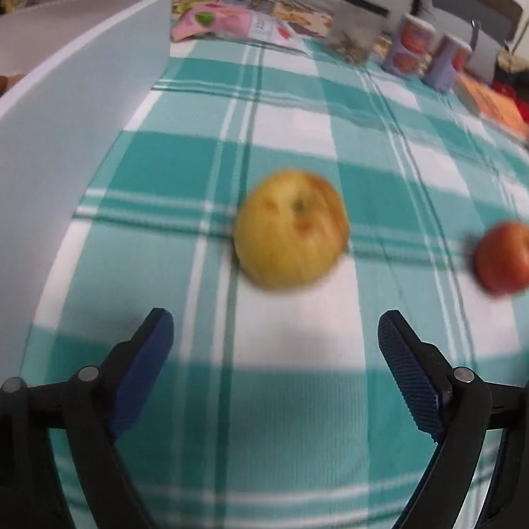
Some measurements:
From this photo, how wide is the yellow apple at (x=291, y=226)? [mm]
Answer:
63mm.
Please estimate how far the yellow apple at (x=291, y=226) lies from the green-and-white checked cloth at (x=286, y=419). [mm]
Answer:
100mm.
